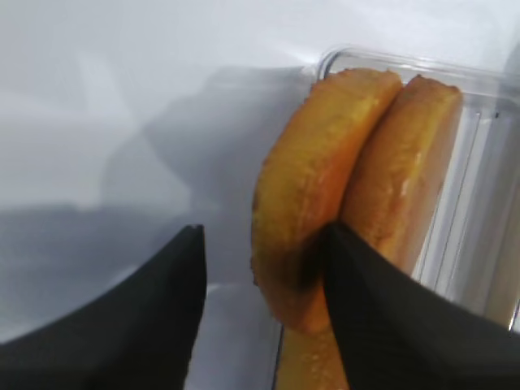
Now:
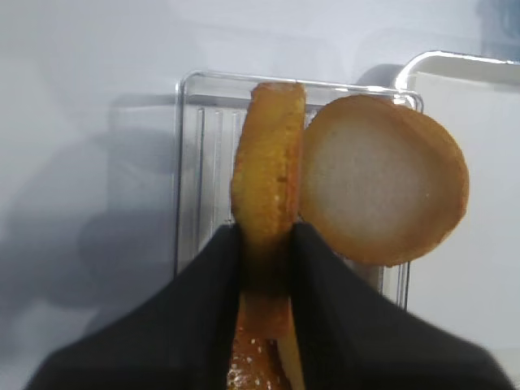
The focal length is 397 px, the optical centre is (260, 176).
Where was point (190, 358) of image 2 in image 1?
on the gripper
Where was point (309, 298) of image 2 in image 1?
on the gripper
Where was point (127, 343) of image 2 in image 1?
on the gripper
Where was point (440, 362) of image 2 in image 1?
on the gripper
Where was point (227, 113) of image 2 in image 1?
hidden
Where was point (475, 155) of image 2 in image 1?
out of view
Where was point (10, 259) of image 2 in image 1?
[93, 247]
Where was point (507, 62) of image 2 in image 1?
out of view
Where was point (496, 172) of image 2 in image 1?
out of view
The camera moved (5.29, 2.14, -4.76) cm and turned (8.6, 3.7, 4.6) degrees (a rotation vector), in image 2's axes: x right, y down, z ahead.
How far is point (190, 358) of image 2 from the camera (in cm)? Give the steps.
Same point in image 1: it moves with the camera, so can't triangulate
Depth by eye ≈ 5.3 cm
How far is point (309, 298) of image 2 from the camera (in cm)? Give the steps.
Same point in image 1: it moves with the camera, so can't triangulate
Depth by eye ≈ 8.8 cm
